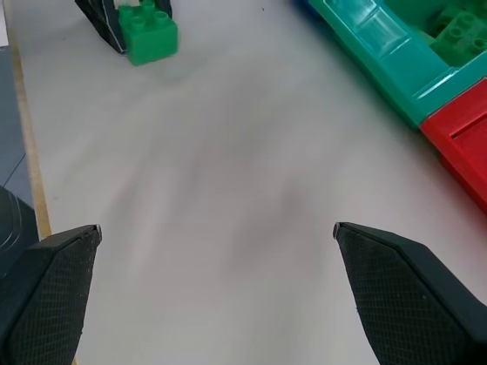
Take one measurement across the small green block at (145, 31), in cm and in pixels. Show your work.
Actual span ≈ 3.3 cm
Edges: (124, 37), (175, 23)
Span in pixels = √((175 - 124)² + (37 - 23)²) = 53 px
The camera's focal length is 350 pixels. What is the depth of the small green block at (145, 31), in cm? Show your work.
Depth = focal length · actual span / span in pixels = 350 · 3.3 / 53 = 21.8 cm
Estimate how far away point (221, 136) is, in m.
0.20
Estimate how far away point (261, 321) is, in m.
0.15
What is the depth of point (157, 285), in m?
0.16
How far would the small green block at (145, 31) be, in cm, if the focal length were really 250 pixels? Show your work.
Depth = focal length · actual span / span in pixels = 250 · 3.3 / 53 = 15.6 cm
